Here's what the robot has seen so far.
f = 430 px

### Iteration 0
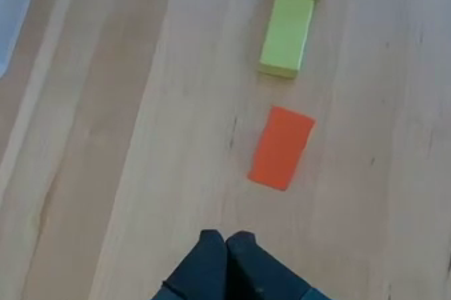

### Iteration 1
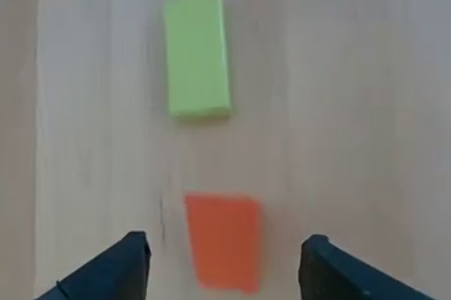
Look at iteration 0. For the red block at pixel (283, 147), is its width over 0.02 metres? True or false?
true
